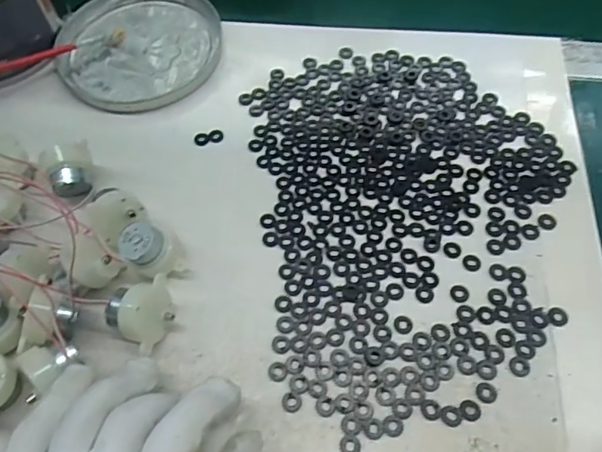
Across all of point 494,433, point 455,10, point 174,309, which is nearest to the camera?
point 494,433

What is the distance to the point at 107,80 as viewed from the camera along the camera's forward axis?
1.235 ft

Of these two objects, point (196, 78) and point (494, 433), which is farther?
point (196, 78)

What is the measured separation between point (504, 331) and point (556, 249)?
6.6 centimetres

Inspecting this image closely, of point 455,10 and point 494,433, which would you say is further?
point 455,10

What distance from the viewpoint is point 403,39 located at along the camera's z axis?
387mm

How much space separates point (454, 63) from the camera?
0.37 meters

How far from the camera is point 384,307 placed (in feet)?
0.92

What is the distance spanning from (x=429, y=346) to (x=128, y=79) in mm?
298

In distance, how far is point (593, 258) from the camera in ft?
0.97

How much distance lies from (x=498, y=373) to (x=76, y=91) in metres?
0.35

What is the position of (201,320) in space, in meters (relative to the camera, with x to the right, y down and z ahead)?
(-0.059, 0.056, 0.279)

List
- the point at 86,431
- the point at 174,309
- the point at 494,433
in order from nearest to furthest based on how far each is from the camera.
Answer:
the point at 86,431, the point at 494,433, the point at 174,309

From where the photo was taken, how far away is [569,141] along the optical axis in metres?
0.34

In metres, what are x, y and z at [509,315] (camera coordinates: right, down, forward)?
(0.118, 0.051, 0.276)

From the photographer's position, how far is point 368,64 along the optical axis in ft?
1.23

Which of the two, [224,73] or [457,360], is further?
[224,73]

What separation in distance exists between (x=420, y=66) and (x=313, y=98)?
8.6cm

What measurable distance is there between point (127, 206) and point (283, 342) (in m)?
0.12

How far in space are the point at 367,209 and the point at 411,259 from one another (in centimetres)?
4.4

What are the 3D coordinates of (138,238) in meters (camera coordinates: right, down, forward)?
(-0.094, 0.007, 0.272)

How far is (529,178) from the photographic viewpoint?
32.1 centimetres

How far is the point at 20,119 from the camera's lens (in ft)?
1.08
